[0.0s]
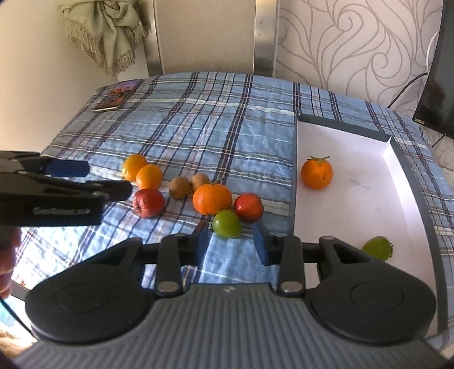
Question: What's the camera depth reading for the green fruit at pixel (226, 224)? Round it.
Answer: 19 cm

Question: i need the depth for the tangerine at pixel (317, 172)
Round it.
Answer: 22 cm

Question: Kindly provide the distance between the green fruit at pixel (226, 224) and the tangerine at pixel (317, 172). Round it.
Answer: 12 cm

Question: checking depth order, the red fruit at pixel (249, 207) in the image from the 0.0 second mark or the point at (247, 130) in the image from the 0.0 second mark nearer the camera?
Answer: The red fruit at pixel (249, 207) in the image from the 0.0 second mark

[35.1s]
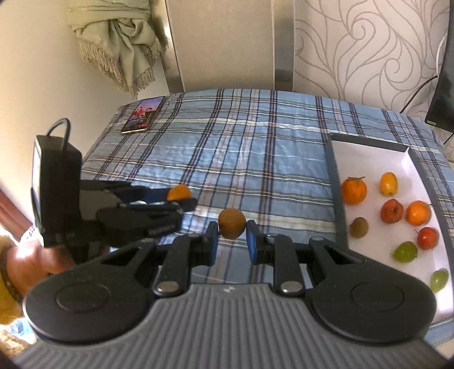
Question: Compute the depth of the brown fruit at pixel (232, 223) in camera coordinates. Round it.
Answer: 14 cm

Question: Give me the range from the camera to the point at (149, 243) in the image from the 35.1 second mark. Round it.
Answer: 8 cm

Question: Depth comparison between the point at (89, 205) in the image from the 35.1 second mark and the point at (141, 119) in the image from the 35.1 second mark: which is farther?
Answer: The point at (141, 119) in the image from the 35.1 second mark

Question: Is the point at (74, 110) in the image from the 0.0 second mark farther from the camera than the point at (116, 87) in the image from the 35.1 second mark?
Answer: Nope

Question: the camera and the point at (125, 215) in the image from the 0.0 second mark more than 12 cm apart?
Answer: Yep

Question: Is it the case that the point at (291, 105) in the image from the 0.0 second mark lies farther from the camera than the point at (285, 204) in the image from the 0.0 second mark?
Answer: Yep

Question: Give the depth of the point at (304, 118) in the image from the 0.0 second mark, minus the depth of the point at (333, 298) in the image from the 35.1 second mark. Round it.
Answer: 25 cm

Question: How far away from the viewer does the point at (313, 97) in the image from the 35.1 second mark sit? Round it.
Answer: 44 cm

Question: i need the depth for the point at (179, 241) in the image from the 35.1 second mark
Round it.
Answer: 9 cm

